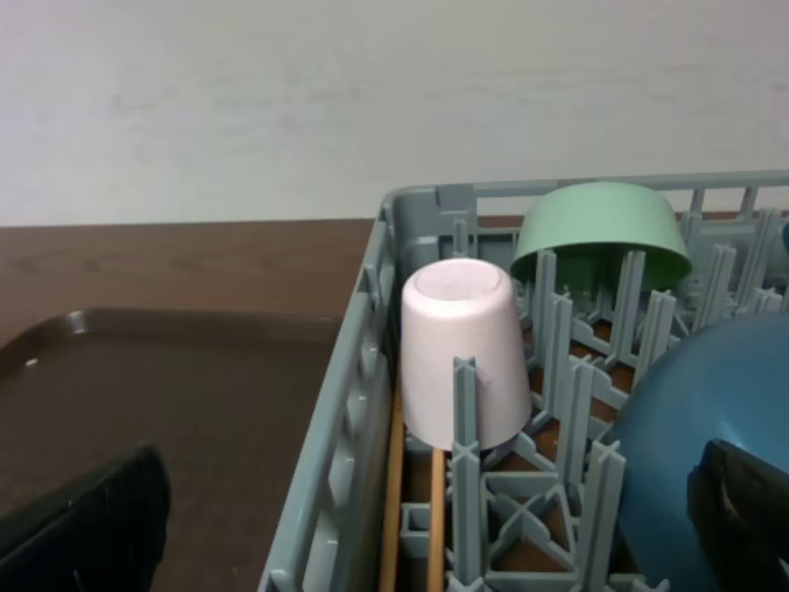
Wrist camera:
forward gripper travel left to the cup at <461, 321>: 6 in
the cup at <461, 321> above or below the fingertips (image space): above
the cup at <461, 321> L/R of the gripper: right
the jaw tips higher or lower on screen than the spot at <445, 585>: higher
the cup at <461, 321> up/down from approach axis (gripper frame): down: 2 in
